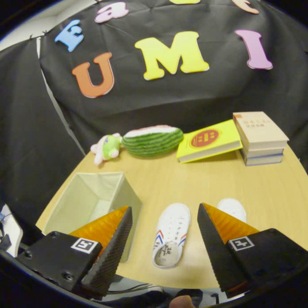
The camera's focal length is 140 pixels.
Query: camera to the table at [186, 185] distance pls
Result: Approximately 518 millimetres.
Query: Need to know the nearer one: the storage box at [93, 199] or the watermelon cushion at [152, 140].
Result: The storage box.
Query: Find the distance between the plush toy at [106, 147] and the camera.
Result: Approximately 712 millimetres.
